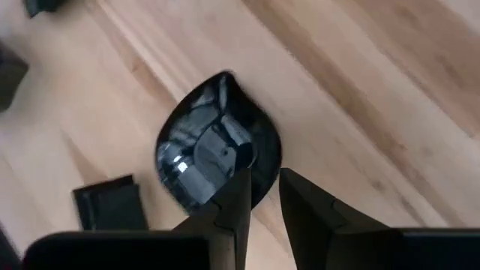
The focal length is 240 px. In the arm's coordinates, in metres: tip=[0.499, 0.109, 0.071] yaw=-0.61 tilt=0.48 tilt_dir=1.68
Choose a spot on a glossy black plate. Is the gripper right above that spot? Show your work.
Glossy black plate: at (219, 138)
Spot straight below the gripper: (289, 160)
Error right in the picture: about -0.039 m
Error up in the picture: about 0.016 m
Picture right, in the arm's axes = (cos(yaw), sin(yaw)) = (cos(-0.61), sin(-0.61)) = (0.820, -0.573)
Picture up, in the arm's axes = (-sin(yaw), cos(yaw)) = (0.573, 0.820)
Move = error right * picture right + error up * picture up = -0.039 * (0.820, -0.573) + 0.016 * (0.573, 0.820) = (-0.023, 0.035) m
New position = tip + move = (0.499, 0.109) + (-0.023, 0.035) = (0.476, 0.144) m
Length of the move = sqrt((-0.023)^2 + 0.035^2) = 0.042 m
Lined up (within 0.02 m)? 0.042 >= 0.02, so no
